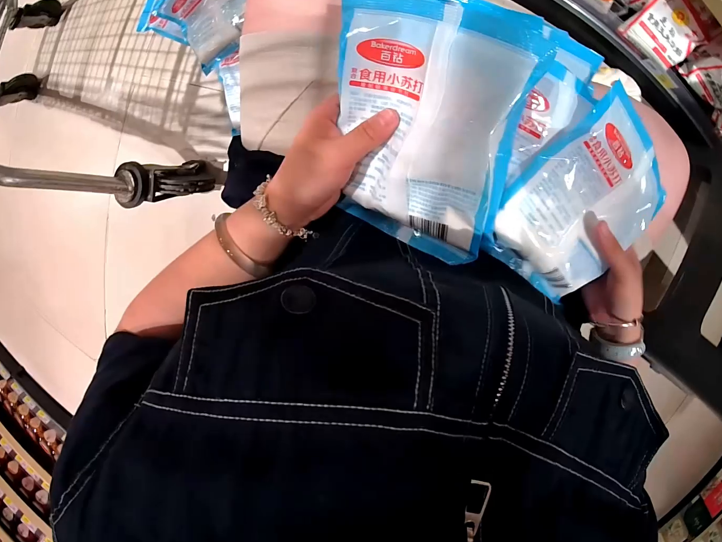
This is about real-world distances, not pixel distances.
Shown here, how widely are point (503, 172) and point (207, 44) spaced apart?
0.434m

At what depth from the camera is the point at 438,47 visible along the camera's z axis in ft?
0.501

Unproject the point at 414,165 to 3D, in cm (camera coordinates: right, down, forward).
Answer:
(3.4, -6.7, 19.8)

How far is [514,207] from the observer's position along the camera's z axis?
234 mm

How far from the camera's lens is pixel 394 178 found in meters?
0.215

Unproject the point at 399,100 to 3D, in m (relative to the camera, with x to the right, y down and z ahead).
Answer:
(0.027, -0.116, 0.199)

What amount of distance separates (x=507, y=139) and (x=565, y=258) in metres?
0.119

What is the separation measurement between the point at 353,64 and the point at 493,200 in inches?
5.43

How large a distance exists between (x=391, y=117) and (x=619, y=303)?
24.9 centimetres

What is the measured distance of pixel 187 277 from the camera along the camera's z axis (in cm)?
22.8

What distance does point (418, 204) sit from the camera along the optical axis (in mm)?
224

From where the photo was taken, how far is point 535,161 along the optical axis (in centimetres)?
21.7

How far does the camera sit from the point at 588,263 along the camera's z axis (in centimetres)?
23.8

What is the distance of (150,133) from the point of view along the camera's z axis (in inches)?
18.73

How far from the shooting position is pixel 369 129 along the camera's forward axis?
20.4cm

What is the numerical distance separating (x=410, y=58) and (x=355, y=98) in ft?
0.158

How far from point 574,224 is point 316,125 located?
8.84 inches

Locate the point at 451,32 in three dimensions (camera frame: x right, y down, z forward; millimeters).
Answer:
(53, -135, 143)
